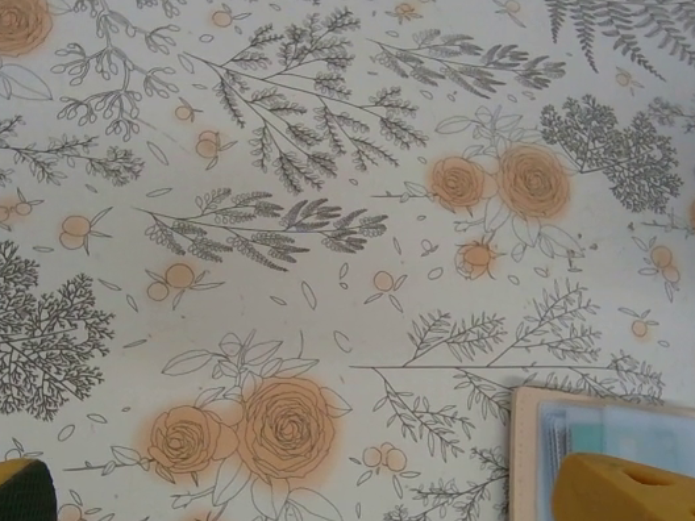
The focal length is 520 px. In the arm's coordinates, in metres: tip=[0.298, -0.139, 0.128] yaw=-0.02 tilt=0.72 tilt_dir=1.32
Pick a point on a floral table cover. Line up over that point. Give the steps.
Floral table cover: at (236, 242)
Spot straight below the gripper: (245, 451)
Gap right in the picture: about -0.005 m
Gap up in the picture: about 0.089 m
Picture right, in the arm's axes = (cos(yaw), sin(yaw)) = (cos(-0.02), sin(-0.02)) = (1.000, -0.020)
Picture up, in the arm's axes = (-sin(yaw), cos(yaw)) = (0.020, 1.000)
Move = gap right * picture right + gap up * picture up = -0.005 * (1.000, -0.020) + 0.089 * (0.020, 1.000) = (-0.003, 0.089) m
Target = tip + move = (0.298, -0.139) + (-0.003, 0.089) = (0.295, -0.050) m
Distance to move = sqrt((-0.003)^2 + 0.089^2) = 0.089 m
Lined up already (within 0.02 m)? 0.089 >= 0.02, so no
